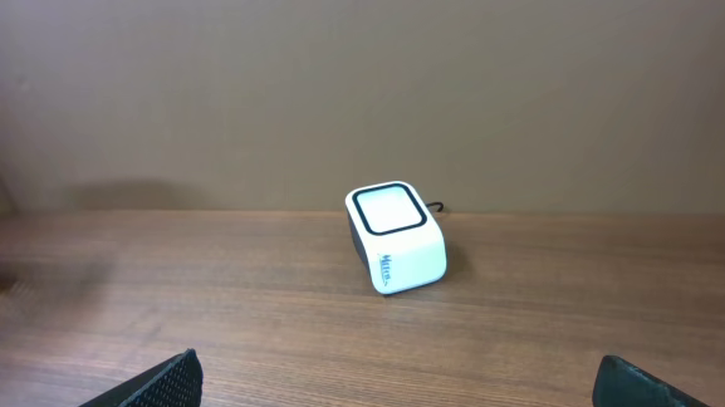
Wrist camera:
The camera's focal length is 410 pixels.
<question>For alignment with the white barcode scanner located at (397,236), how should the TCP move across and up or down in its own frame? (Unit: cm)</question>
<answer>left by 0.3 cm, then down by 12.5 cm</answer>
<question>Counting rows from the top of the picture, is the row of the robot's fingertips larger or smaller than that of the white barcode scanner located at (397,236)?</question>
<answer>larger</answer>
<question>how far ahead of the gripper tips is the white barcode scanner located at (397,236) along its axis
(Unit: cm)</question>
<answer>32.7 cm</answer>
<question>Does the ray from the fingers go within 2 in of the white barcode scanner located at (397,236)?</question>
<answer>nope</answer>
